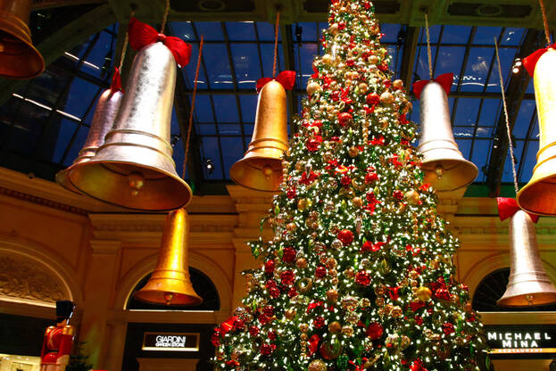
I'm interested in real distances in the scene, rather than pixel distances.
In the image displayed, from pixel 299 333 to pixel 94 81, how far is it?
15.4m

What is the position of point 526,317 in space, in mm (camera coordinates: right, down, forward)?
(8167, 4312, 15202)

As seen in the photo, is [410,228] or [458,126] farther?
[458,126]

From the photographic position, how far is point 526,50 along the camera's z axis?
15046 millimetres

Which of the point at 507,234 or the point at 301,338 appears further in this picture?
the point at 507,234

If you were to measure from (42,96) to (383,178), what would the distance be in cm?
1535

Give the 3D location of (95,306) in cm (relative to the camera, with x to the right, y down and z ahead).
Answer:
(-567, 392, 1686)

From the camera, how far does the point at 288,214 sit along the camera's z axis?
17.8ft

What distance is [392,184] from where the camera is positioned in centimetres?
519

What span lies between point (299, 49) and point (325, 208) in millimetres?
12766

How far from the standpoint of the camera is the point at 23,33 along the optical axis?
15.0 ft

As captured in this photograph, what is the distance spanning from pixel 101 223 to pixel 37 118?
3898 millimetres

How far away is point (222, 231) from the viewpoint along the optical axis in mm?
17478

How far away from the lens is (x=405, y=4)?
10.6 m

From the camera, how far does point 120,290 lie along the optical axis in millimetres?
17228

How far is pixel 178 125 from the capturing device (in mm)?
18800

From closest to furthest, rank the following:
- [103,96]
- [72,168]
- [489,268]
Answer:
[72,168], [103,96], [489,268]

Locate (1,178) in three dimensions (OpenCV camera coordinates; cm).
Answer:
(-823, -9, 1695)

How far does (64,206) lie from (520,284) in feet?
51.8

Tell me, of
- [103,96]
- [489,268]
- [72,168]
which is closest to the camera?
[72,168]

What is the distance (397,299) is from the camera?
14.6 ft

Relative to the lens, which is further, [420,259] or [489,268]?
[489,268]

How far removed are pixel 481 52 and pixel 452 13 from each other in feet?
20.8
